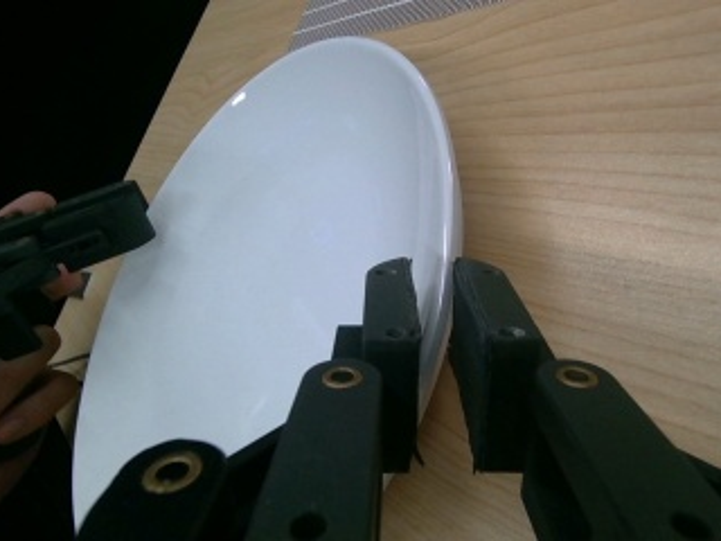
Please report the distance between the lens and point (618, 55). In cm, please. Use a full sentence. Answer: Point (618, 55) sits 12.9cm from the camera.
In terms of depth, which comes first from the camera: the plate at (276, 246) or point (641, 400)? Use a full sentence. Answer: Of the plate at (276, 246) and point (641, 400), nearest the camera position is point (641, 400).
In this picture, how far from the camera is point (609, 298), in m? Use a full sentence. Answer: The camera sees point (609, 298) at a depth of 0.110m.
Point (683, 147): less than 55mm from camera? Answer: no
